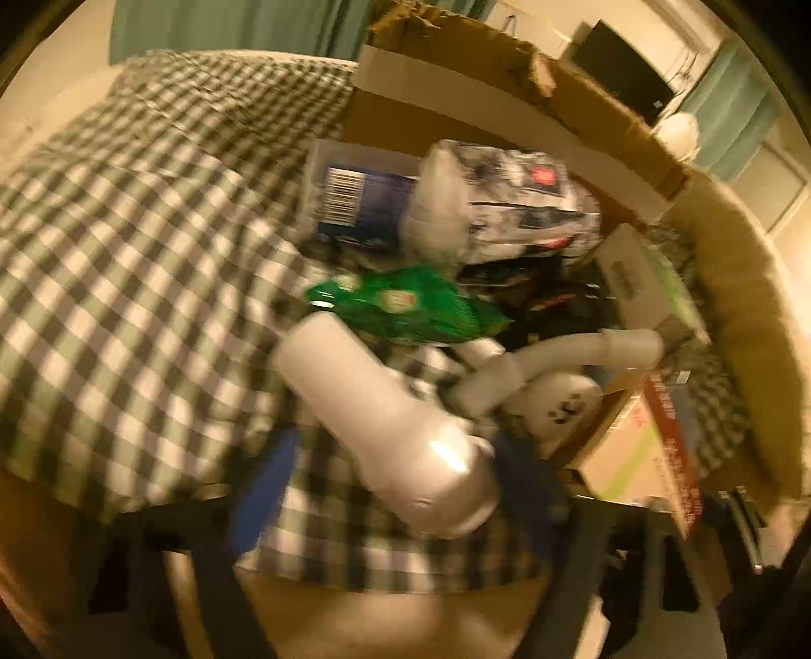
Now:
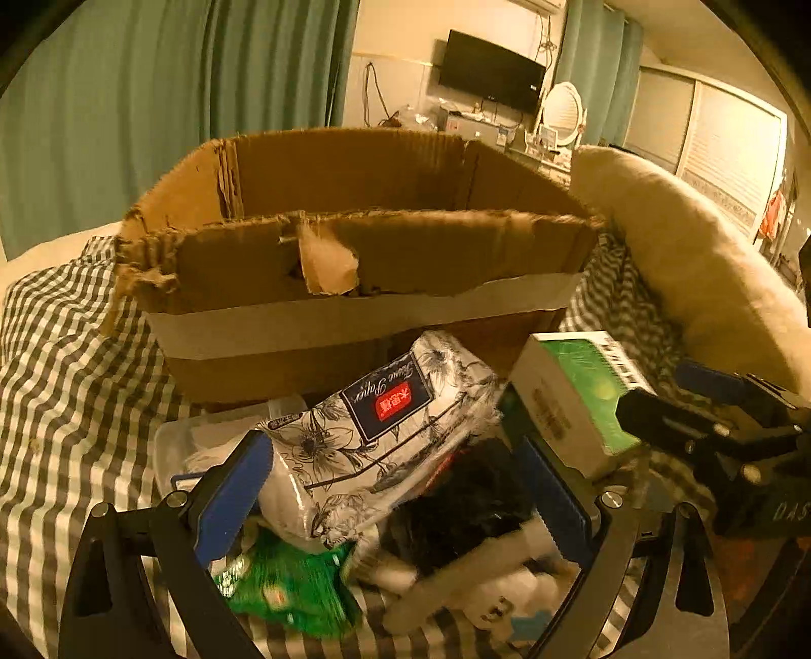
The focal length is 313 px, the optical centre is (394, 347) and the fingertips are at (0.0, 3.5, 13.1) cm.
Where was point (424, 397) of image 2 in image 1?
[560, 191]
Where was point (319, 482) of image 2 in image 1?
[476, 201]
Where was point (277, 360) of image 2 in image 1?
[448, 126]
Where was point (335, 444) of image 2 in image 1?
[503, 175]
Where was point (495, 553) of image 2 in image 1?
[582, 347]
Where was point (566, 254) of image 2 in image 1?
[662, 180]
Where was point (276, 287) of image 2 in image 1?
[493, 74]
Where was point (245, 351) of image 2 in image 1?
[433, 107]
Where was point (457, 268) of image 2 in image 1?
[600, 131]
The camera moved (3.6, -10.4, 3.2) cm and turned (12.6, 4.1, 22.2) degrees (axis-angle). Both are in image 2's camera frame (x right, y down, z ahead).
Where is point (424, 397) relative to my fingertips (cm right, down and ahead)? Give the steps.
Match in image 1: (560, 191)
Lens distortion: too large to triangulate
Estimated depth ≈ 13.2 cm
Right of the camera = (x - centre x) × depth / focal length = (424 - 394) × 13.2 / 313 = 1.3 cm
Down from the camera = (y - centre y) × depth / focal length = (397 - 347) × 13.2 / 313 = 2.1 cm
From the fingertips = (right, down, depth) - fingertips = (1.3, 2.1, 13.2) - (0.0, 3.5, 13.1) = (1.3, -1.4, 0.1) cm
Is that point where the fingertips would close? maybe
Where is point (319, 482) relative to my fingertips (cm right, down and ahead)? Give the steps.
Match in image 1: (476, 201)
Lens distortion: too large to triangulate
Estimated depth ≈ 11.1 cm
Right of the camera ≈ -2.9 cm
Down from the camera ≈ 5.3 cm
From the fingertips = (right, down, depth) - fingertips = (-2.9, 5.3, 11.1) - (0.0, 3.5, 13.1) = (-2.9, 1.8, -2.0) cm
Is that point where the fingertips would close? maybe
